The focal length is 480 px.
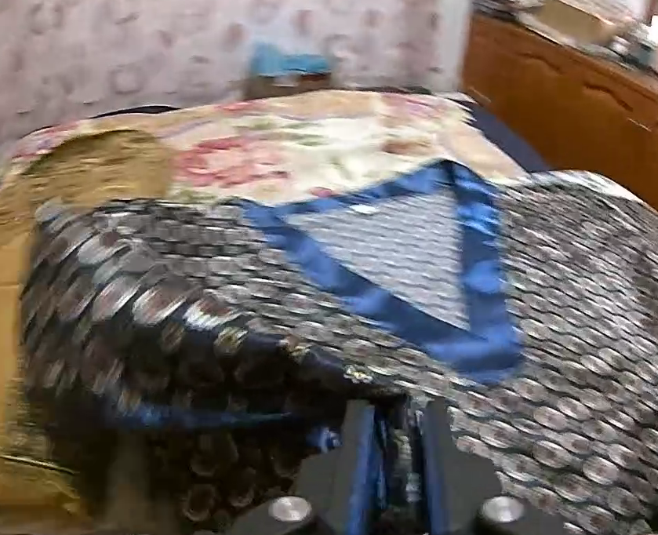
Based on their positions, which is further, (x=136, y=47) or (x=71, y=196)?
(x=136, y=47)

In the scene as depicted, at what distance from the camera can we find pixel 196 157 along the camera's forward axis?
1130mm

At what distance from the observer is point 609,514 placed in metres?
0.20

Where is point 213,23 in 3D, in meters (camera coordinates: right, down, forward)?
(-0.512, -1.015, 1.801)

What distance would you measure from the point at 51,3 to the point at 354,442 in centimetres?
212.2

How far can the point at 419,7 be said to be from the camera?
1988mm

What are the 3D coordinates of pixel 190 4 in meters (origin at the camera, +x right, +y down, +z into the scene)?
(-0.601, -1.073, 1.720)

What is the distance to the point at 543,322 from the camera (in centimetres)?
31.5

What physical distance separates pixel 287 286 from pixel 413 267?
100 mm

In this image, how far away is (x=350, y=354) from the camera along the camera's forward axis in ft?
0.91

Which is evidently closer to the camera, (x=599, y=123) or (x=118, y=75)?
(x=599, y=123)

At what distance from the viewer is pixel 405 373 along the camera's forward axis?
27.1 centimetres

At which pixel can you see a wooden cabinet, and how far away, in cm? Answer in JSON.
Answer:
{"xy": [641, 136], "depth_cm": 132.8}

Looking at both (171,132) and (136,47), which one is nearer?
(171,132)

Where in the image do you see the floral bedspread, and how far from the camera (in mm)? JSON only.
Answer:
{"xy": [328, 146], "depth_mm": 1194}

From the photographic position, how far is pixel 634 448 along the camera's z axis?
0.748 ft

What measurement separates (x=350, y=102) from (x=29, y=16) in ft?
4.61

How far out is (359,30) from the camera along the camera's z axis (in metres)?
1.99

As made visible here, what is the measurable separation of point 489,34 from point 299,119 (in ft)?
4.16
